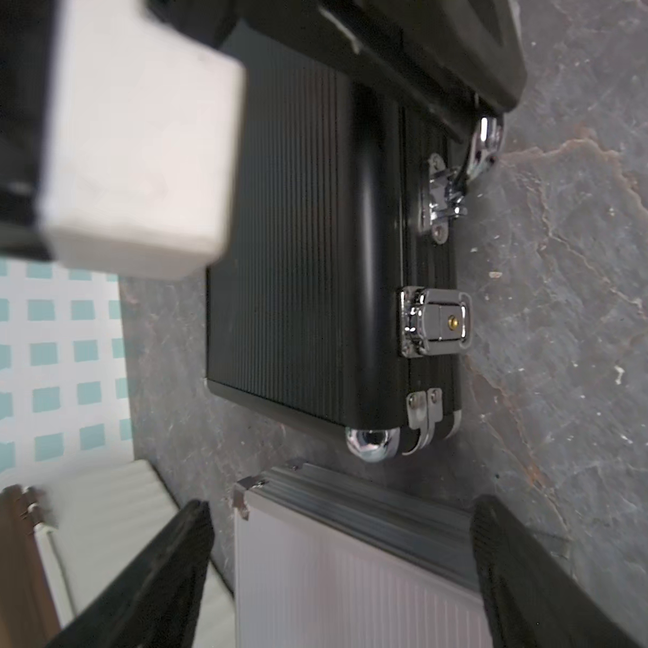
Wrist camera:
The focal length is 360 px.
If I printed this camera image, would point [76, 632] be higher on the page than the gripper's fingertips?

No

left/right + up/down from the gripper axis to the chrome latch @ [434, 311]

Right by 3.9 cm, up by 2.1 cm

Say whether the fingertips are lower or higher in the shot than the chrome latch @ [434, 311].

Lower

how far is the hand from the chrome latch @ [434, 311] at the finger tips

Around 8.5 cm

